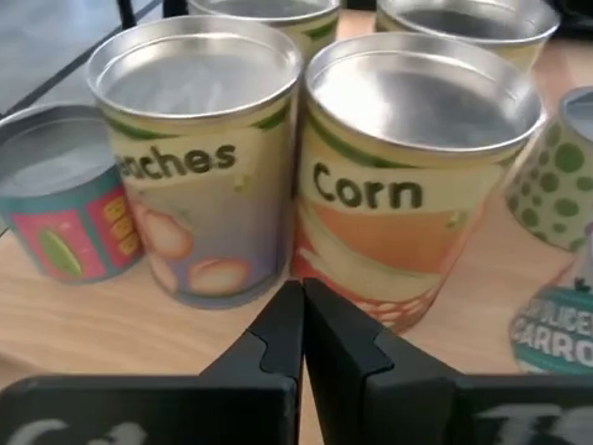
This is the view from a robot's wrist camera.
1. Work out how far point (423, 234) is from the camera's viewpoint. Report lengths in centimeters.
About 12.2 cm from the camera.
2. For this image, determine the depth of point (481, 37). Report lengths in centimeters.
It's roughly 16.1 cm from the lens.
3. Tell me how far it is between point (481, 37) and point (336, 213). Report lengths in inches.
About 3.8 in.
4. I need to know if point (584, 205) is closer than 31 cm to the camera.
Yes
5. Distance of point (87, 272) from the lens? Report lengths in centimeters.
Around 17.2 cm.
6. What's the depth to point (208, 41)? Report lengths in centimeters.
It's roughly 13.6 cm from the lens.
